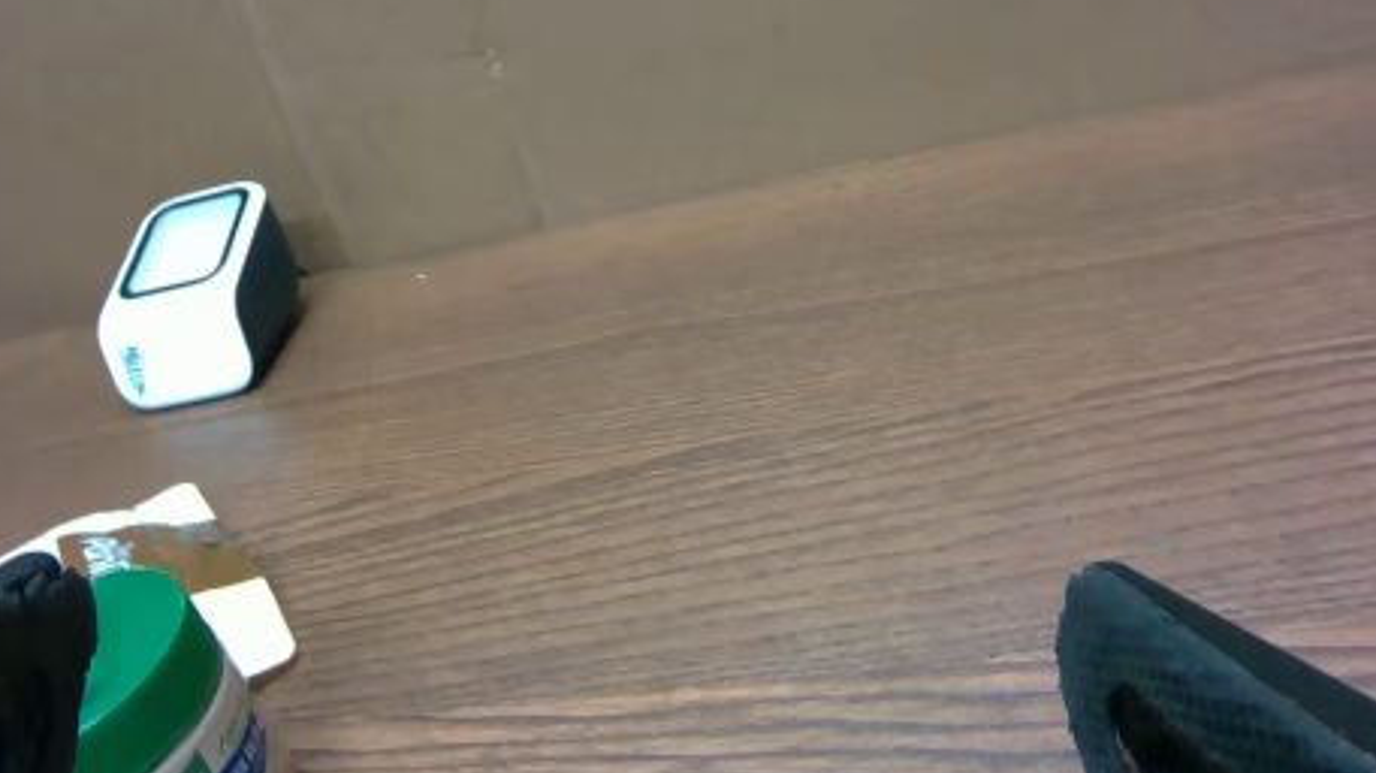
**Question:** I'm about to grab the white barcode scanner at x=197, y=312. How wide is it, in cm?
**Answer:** 11.8 centimetres.

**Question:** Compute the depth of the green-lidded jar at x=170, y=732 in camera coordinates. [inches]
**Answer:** 10.0 inches.

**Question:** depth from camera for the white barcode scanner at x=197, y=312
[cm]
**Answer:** 54.7 centimetres.

